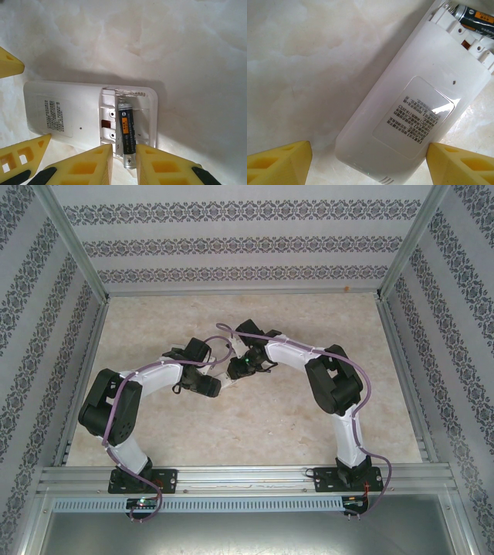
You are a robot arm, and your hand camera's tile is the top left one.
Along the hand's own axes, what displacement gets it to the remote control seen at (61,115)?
Left by 50 mm, up by 3 mm, forward by 34 mm
